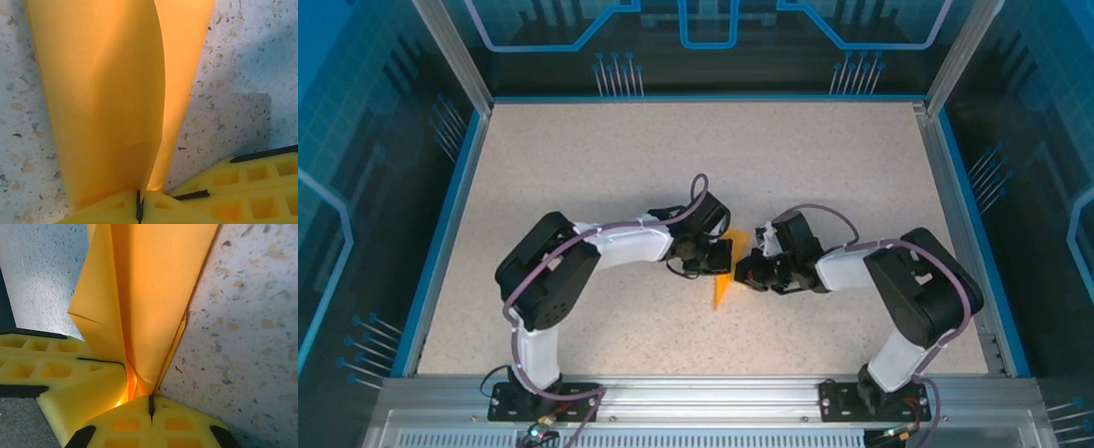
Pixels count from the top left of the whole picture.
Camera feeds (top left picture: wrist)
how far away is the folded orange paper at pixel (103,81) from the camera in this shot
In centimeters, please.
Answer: 8 centimeters.
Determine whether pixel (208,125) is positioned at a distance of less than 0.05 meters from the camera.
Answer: No.
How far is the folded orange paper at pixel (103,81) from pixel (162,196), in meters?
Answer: 0.04 meters.
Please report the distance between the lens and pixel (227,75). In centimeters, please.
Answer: 11 centimeters.
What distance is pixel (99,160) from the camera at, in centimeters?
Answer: 8 centimeters.
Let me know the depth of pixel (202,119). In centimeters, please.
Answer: 11 centimeters.
